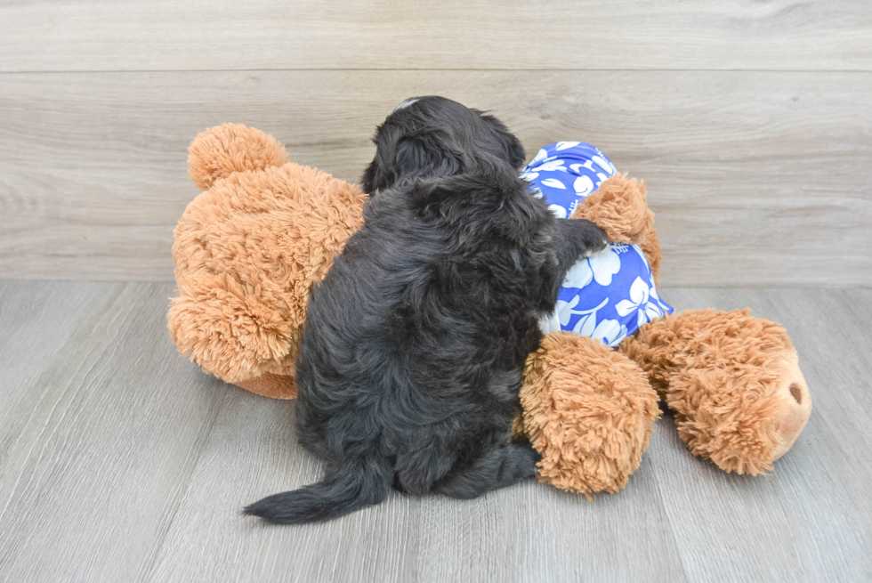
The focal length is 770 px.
(1) Need to know how long the brown teddy bear @ <564, 377> is before moving on. Use cm. Number only.
Solution: 43.9
(2) Is the brown teddy bear @ <564, 377> small enough across to fit a 30 cm opening? Yes or no?
Solution: yes
(3) More than 8 cm wide: is that true of the black puppy @ <430, 318>? Yes or no?
Solution: yes
(4) The brown teddy bear @ <564, 377> — depth, in cm? Number only.
Solution: 50.3
